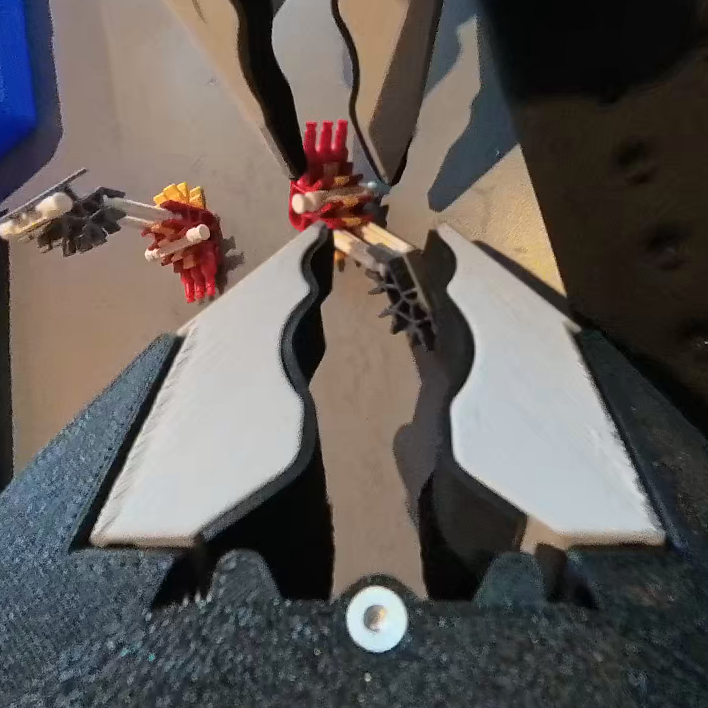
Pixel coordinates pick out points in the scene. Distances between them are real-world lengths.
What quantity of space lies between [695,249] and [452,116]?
3.46 inches

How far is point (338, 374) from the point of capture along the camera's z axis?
0.19 m

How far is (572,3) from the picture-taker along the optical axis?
0.12m

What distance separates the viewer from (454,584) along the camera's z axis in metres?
0.17

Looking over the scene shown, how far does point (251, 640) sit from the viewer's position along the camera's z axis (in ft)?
0.18

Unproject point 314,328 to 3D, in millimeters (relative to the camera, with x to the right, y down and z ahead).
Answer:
(-7, -6, 104)

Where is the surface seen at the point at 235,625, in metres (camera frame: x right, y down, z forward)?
(-0.011, 0.025, 0.056)

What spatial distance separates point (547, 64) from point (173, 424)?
4.92 inches

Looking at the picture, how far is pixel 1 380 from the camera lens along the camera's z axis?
32.2 centimetres

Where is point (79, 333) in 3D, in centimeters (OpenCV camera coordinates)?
(-13.9, -1.4, 27.9)

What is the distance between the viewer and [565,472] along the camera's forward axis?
7.1 cm

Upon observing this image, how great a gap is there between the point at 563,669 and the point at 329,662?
21 millimetres

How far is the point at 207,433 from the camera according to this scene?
7.9 centimetres

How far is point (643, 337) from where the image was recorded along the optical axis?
11.7 centimetres

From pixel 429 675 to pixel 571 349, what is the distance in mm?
57

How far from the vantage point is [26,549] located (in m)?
0.07

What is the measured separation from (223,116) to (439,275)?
0.15 metres

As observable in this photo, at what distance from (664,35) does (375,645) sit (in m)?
0.14
